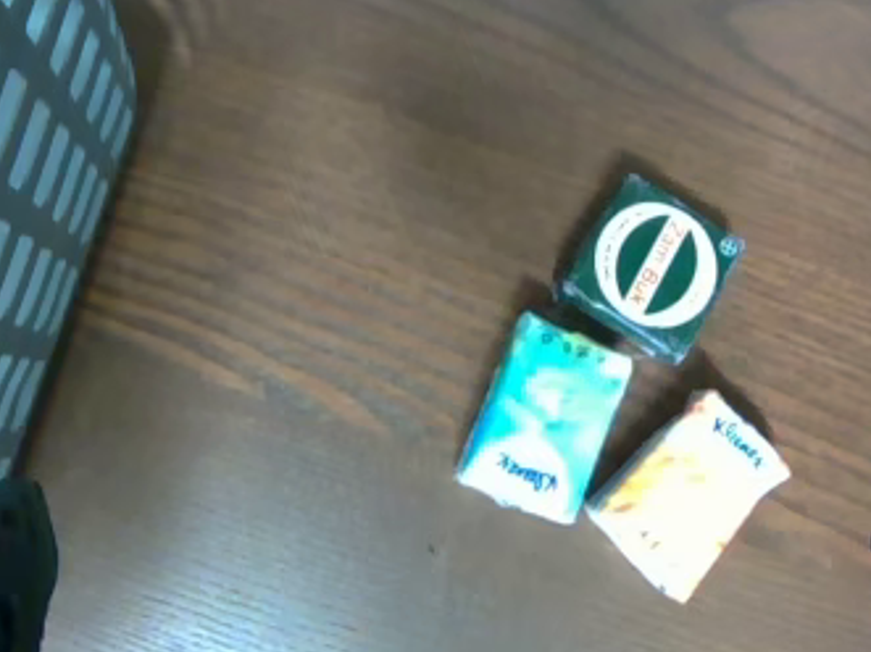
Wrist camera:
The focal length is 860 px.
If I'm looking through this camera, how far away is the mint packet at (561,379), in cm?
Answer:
35.5
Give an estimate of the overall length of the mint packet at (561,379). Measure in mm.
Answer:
76
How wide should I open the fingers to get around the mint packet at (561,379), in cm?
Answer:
5.0
